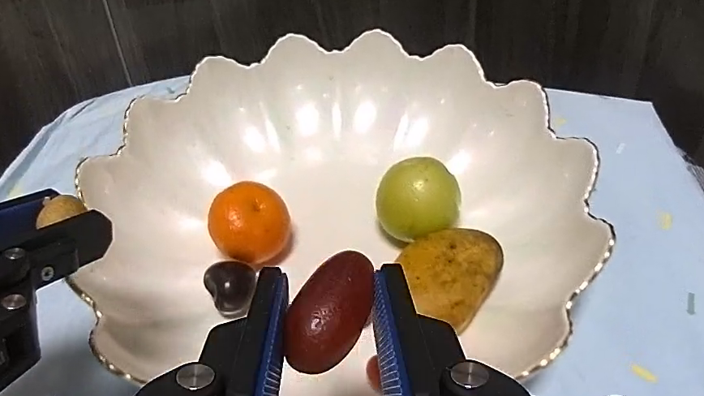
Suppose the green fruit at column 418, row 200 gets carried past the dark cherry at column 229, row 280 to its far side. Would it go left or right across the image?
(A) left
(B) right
(A)
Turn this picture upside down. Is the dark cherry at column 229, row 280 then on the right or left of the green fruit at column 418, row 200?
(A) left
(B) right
(B)
